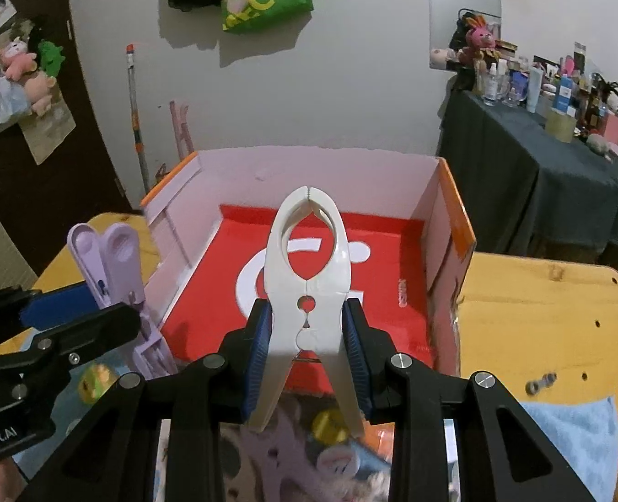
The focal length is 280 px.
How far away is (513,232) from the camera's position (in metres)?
0.484

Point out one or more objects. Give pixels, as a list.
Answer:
- white clip (307,273)

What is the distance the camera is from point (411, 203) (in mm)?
296

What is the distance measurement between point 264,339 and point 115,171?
183.5 cm

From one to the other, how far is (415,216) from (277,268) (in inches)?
9.24

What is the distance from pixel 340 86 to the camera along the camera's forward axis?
94.0 cm

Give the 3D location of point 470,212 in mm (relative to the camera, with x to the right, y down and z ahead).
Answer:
(484, -109, 746)

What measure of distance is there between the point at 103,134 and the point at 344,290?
177.7 cm

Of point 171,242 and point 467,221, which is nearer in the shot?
point 467,221

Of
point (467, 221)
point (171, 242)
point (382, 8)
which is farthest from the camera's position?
point (382, 8)

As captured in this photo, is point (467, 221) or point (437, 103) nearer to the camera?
point (467, 221)

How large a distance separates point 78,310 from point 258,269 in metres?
0.204

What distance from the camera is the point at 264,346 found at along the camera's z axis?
0.325 ft

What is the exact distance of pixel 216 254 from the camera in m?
0.331

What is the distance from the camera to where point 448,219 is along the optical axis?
0.224 meters

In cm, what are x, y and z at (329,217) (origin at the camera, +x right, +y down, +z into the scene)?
(0.9, -1.5, 12.4)

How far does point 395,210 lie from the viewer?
12.12 inches

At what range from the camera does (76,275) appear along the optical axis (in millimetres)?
330
